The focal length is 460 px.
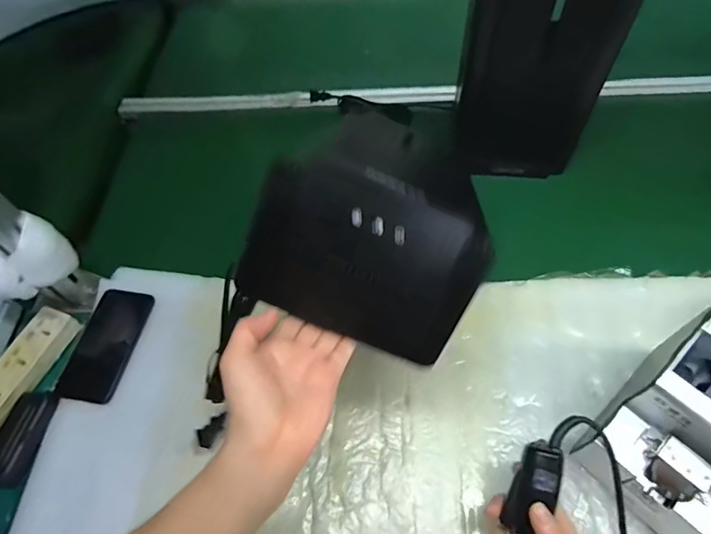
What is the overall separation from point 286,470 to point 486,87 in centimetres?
55.8

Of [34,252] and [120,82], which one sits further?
[120,82]

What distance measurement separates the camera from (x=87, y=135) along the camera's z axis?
89.1 centimetres

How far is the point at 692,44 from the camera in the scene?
1125mm

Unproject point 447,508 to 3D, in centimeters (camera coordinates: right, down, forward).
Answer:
(10.3, 26.8, 50.5)

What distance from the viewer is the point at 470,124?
0.69 metres

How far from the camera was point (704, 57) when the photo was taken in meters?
1.12

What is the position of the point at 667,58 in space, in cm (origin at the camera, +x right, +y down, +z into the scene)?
(80.2, -53.4, 116.9)

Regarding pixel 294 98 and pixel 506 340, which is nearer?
pixel 506 340

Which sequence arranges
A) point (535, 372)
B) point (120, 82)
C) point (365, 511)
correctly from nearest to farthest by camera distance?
1. point (365, 511)
2. point (535, 372)
3. point (120, 82)

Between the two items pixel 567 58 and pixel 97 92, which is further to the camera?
pixel 97 92

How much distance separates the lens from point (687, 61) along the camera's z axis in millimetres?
1144

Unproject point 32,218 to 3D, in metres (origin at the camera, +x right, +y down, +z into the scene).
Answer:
(-0.386, -0.058, 0.550)

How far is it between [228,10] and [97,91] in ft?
1.21

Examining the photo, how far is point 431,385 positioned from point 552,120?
1.404 feet

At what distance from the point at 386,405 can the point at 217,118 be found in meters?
0.66

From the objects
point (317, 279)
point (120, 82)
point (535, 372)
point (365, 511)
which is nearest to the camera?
point (317, 279)

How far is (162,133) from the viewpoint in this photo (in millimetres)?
887

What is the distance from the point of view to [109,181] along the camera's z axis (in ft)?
2.81

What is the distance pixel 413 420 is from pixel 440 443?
0.131 ft

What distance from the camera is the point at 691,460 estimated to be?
425 mm

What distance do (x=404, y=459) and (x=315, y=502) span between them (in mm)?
112

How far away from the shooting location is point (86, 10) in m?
1.26
